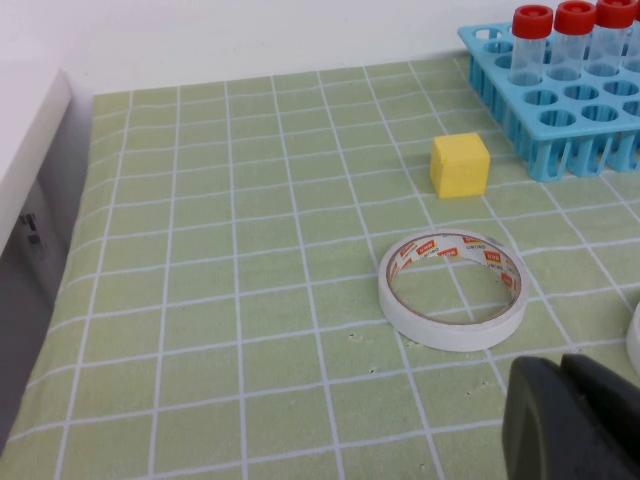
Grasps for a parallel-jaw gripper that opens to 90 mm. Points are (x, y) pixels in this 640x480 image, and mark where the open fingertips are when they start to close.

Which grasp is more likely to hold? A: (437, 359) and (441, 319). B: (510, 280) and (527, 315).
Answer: A

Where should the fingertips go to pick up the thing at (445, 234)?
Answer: [[492, 294], [544, 300]]

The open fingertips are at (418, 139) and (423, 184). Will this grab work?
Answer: No

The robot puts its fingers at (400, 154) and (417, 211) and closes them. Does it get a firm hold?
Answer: No

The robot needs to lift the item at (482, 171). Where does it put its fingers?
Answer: [[419, 180], [494, 172]]

